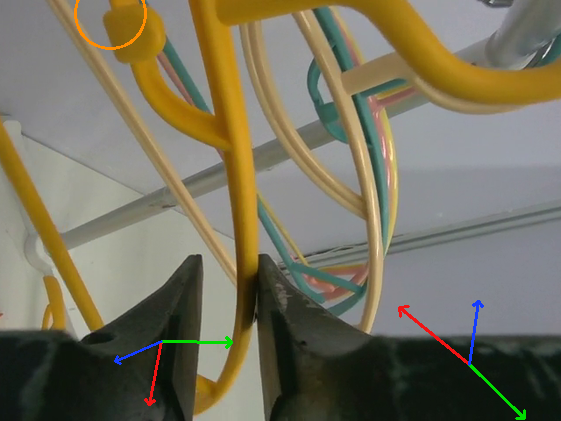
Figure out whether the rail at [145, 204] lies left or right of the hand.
left
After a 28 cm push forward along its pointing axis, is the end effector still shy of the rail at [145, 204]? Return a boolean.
false
